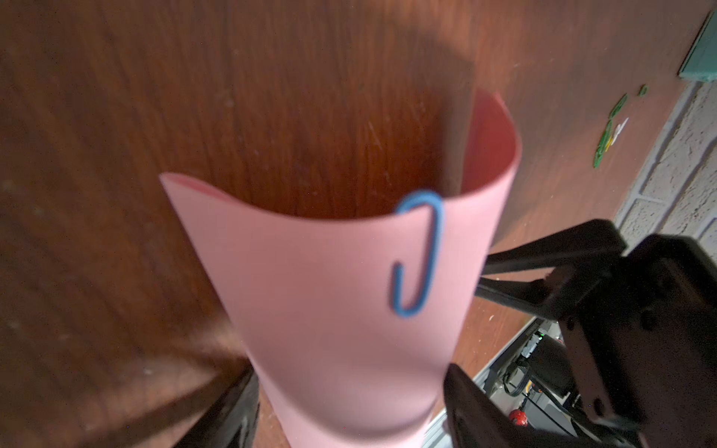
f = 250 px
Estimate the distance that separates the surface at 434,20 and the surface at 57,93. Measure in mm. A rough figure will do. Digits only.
94
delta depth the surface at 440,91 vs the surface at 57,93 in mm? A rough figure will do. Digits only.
49
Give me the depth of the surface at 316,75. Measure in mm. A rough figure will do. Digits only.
66
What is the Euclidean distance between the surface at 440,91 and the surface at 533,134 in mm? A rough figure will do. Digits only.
90
